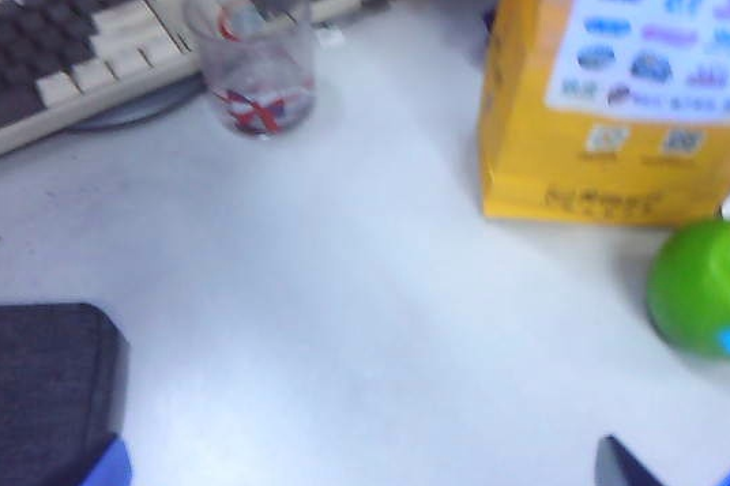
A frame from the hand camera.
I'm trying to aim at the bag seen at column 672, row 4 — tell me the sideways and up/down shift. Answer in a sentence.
In the plane normal to the approach direction, the tool must move to align with the bag seen at column 672, row 4 by 4.5 in right and 0.9 in up.
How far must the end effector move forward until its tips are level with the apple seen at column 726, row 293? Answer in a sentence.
Along the tool axis, the apple seen at column 726, row 293 sits beyond the tool tip by 7.5 in.
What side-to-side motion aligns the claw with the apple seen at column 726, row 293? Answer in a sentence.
With respect to the gripper tips, the lateral displacement of the apple seen at column 726, row 293 is 6.5 in right.
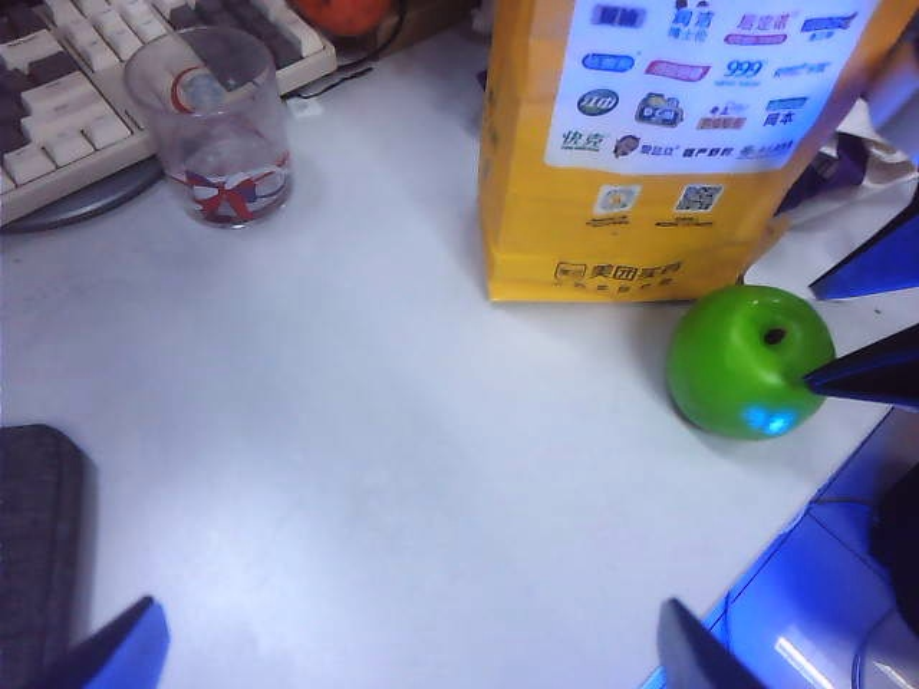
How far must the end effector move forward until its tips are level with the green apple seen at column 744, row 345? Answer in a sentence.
Along the tool axis, the green apple seen at column 744, row 345 sits beyond the tool tip by 8.3 in.
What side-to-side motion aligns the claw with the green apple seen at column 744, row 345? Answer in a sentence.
With respect to the gripper tips, the lateral displacement of the green apple seen at column 744, row 345 is 5.4 in right.
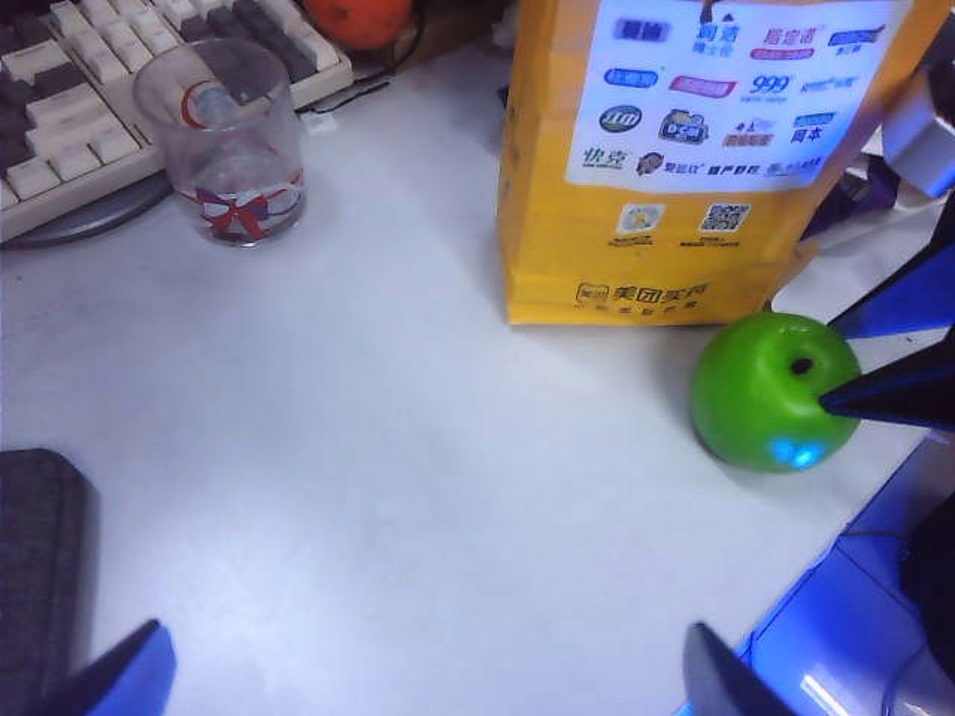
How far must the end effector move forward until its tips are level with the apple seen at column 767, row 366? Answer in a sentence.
Along the tool axis, the apple seen at column 767, row 366 sits beyond the tool tip by 8.3 in.
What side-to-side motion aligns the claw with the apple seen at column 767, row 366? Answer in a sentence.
With respect to the gripper tips, the lateral displacement of the apple seen at column 767, row 366 is 5.4 in right.
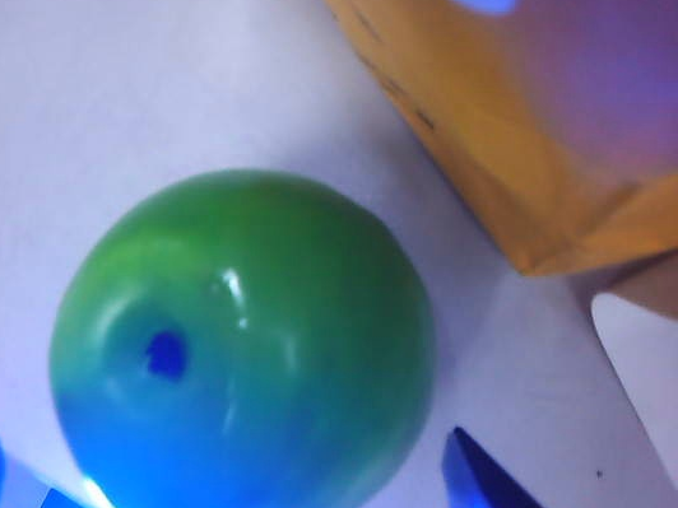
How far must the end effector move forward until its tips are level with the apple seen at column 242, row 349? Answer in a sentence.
Along the tool axis, the apple seen at column 242, row 349 sits beyond the tool tip by 0.4 in.
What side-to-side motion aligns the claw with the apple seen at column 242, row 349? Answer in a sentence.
With respect to the gripper tips, the lateral displacement of the apple seen at column 242, row 349 is 0.1 in right.
